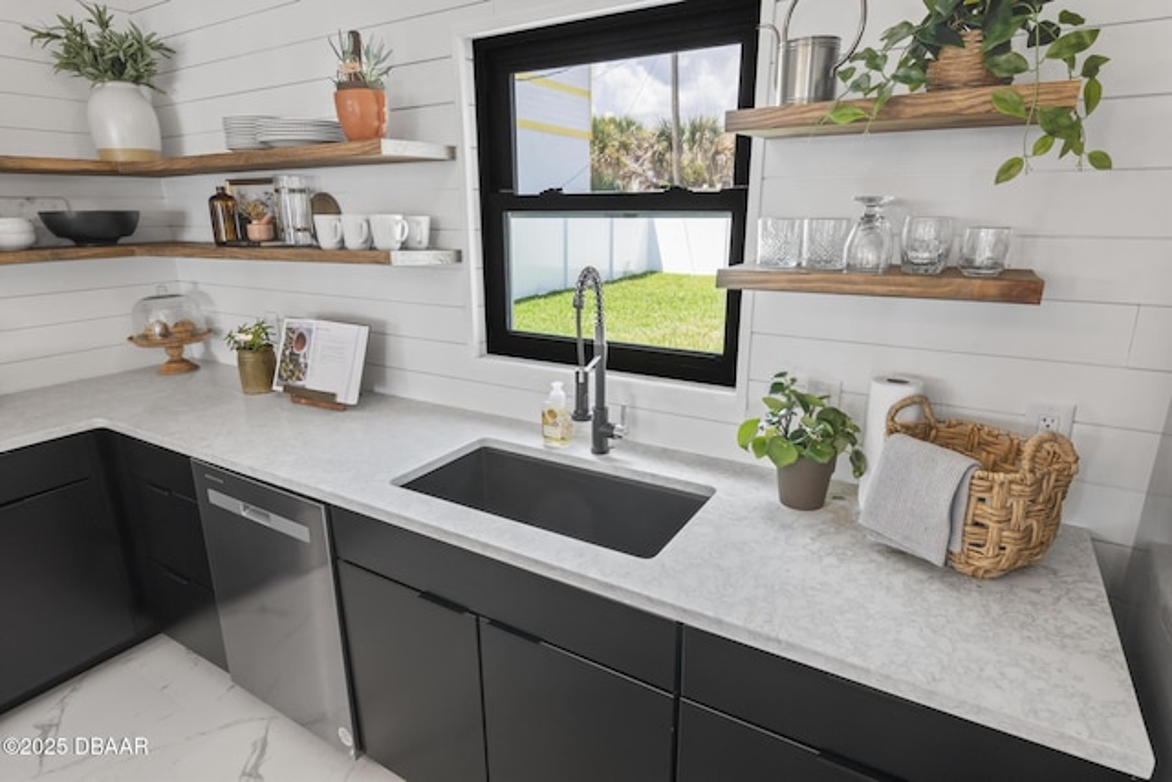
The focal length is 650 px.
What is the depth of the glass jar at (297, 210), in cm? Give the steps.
Endpoints: (292, 175), (295, 245)
Actual size ≈ 24.1 cm
Apparent size = sqrt((295 - 292)^2 + (245 - 175)^2) = 70 px
Distance from the camera = focal length * actual size / apparent size = 650 * 24.1 / 70 = 223.8 cm
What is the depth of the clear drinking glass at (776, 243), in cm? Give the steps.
Endpoints: (778, 217), (778, 268)
Actual size ≈ 11.0 cm
Apparent size = 268 - 217 = 51 px
Distance from the camera = focal length * actual size / apparent size = 650 * 11.0 / 51 = 140.2 cm
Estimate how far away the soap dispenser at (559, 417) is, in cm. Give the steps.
Endpoints: (555, 380), (558, 446)
Actual size ≈ 18.5 cm
Apparent size = sqrt((558 - 555)^2 + (446 - 380)^2) = 66 px
Distance from the camera = focal length * actual size / apparent size = 650 * 18.5 / 66 = 182.2 cm
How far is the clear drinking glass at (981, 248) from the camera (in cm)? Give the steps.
Endpoints: (958, 251), (1009, 251)
Actual size ≈ 9.6 cm
Apparent size = 1009 - 958 = 51 px
Distance from the camera = focal length * actual size / apparent size = 650 * 9.6 / 51 = 122.4 cm
